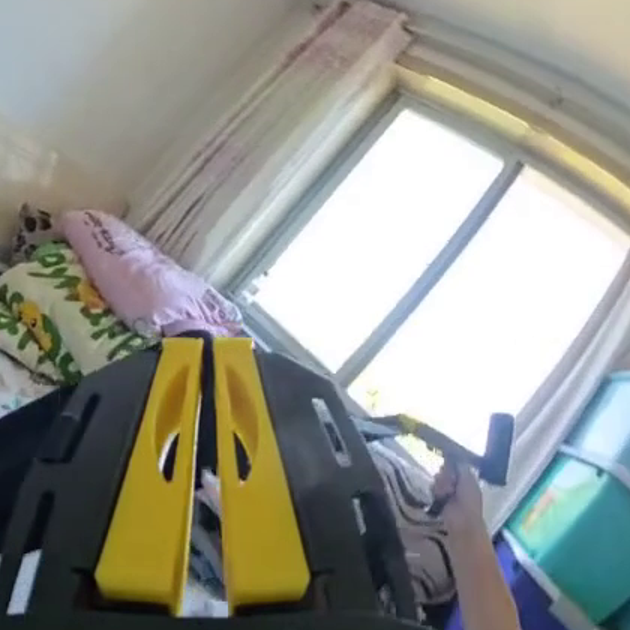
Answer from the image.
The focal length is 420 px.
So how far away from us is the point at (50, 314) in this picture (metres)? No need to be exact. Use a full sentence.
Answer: The distance between the lens and the point at (50, 314) is 1.4 m.
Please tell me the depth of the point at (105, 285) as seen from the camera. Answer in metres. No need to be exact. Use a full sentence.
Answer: In camera coordinates, the point at (105, 285) has a depth of 1.6 m.
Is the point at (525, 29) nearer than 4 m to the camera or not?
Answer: yes
